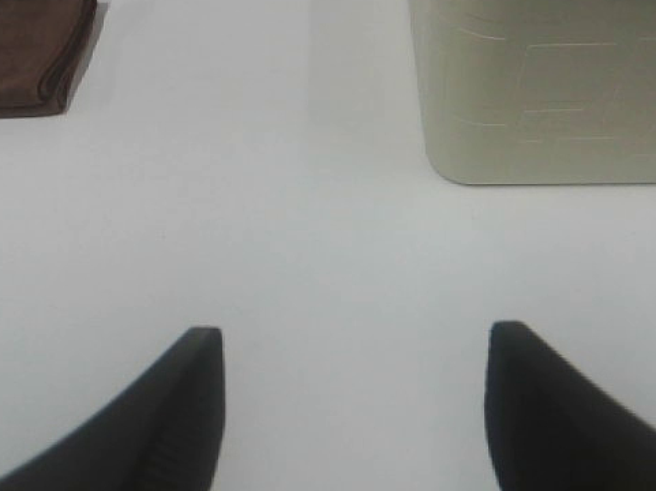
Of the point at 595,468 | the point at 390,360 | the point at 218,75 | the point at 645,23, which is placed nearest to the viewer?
the point at 595,468

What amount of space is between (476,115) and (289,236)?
14.1cm

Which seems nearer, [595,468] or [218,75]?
[595,468]

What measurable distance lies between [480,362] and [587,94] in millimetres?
164

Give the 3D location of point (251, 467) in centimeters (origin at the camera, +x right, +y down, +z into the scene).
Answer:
(-3.8, 11.1, 35.8)

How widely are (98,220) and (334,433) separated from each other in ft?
0.70

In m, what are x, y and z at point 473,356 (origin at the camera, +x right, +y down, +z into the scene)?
(0.082, 0.062, 0.388)

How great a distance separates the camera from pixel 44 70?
513 mm

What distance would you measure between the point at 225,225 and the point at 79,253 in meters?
0.09

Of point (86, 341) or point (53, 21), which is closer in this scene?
point (86, 341)

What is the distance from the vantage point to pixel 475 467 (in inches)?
13.89

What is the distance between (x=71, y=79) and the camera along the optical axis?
0.54 metres

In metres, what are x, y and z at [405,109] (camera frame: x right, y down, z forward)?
(0.059, -0.103, 0.511)

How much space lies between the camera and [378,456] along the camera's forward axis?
0.36 meters

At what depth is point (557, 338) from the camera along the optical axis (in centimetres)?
39.2

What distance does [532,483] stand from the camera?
0.327ft

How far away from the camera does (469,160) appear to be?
43.7 centimetres

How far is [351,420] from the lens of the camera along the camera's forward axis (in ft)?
1.21

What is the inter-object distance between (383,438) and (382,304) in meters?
0.08

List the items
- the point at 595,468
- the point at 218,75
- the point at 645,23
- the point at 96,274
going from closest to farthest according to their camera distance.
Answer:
the point at 595,468
the point at 645,23
the point at 96,274
the point at 218,75

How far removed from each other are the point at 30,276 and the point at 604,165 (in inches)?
14.51

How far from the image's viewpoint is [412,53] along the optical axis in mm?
549

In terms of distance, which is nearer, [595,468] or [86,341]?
[595,468]
